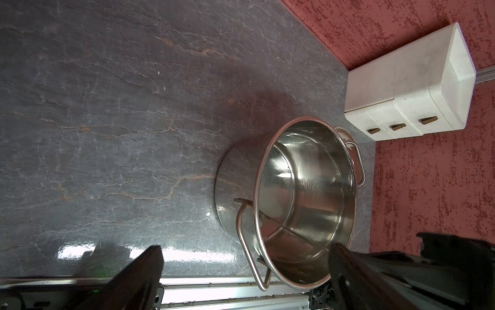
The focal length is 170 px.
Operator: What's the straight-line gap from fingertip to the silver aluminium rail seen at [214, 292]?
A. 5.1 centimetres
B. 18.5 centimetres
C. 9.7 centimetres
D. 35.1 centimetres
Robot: D
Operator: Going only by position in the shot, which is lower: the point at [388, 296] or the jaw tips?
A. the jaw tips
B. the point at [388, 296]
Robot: B
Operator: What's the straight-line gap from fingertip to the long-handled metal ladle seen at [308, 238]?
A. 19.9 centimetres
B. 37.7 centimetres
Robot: B
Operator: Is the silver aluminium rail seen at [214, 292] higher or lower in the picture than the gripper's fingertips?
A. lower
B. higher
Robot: A
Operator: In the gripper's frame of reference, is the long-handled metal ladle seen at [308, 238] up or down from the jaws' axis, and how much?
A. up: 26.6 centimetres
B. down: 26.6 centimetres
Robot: B
